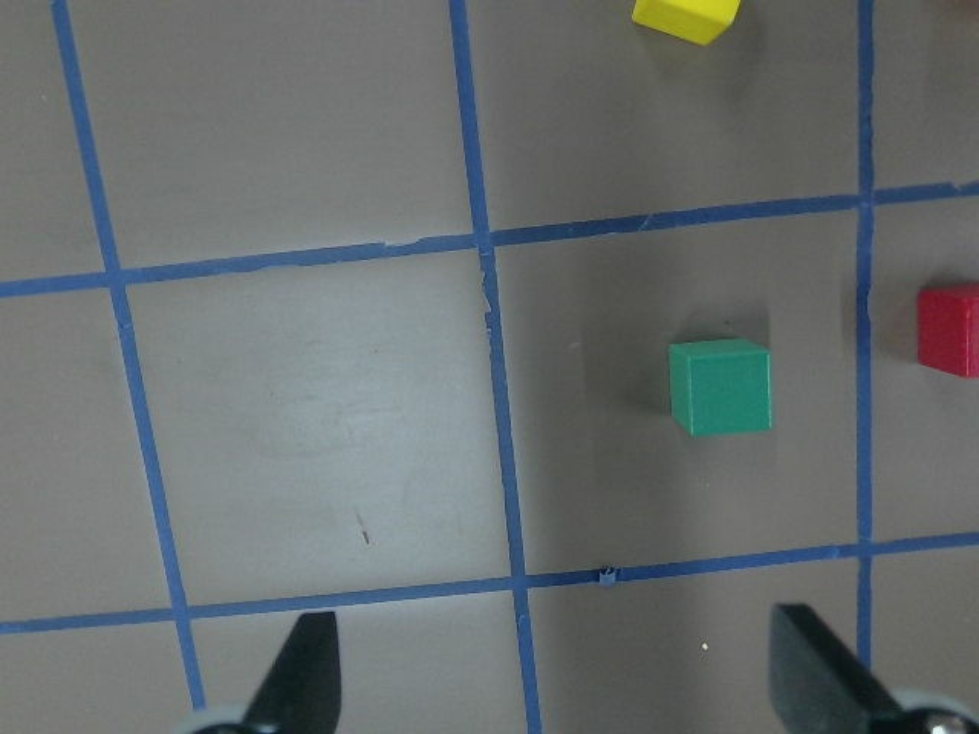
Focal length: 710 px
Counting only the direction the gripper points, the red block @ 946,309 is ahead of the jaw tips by 283 mm.
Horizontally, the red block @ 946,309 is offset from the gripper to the right.
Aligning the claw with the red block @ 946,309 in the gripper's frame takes 262 mm right and 63 mm up.
